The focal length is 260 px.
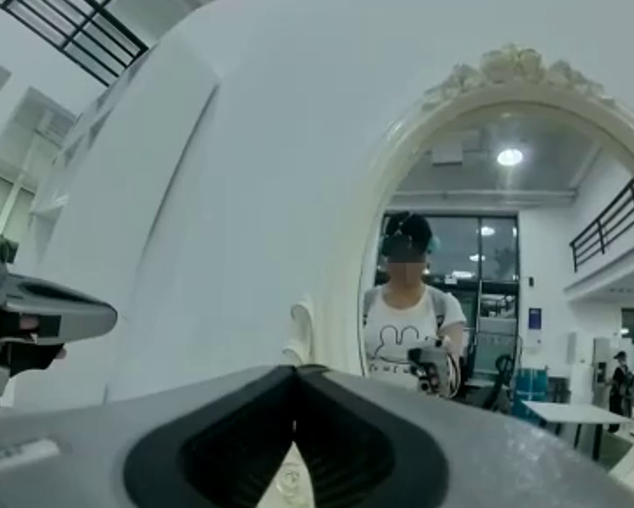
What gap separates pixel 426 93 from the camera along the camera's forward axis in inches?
14.85

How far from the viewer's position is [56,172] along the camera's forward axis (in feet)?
2.68

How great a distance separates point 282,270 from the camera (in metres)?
0.45

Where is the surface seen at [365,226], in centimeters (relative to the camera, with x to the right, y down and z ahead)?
(7.0, -3.9, 38.1)

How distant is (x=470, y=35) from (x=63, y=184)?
1.14 metres

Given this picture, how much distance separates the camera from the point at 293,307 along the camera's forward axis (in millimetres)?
365

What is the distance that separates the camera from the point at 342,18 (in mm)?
649

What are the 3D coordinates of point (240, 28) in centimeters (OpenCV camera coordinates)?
(-35.7, -110.1, 99.8)

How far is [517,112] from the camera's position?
1.134 feet

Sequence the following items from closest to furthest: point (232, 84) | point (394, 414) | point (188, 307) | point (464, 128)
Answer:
1. point (394, 414)
2. point (464, 128)
3. point (188, 307)
4. point (232, 84)

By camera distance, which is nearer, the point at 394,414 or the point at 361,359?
the point at 394,414

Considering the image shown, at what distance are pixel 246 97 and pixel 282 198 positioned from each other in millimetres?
445

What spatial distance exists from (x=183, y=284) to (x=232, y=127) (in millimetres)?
458

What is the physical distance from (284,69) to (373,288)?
27.05 inches

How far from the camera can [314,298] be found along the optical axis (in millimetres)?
362

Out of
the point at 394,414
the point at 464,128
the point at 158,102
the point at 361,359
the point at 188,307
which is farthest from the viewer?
the point at 158,102

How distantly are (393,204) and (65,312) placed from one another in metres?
0.41

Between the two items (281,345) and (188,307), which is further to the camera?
(188,307)

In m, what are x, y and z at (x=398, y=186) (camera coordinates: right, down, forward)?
(0.127, -0.103, 0.394)

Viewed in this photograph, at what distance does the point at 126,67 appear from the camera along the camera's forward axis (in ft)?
7.12

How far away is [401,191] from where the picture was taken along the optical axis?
1.294ft

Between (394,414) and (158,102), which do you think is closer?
(394,414)

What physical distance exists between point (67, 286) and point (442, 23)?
3.604 feet
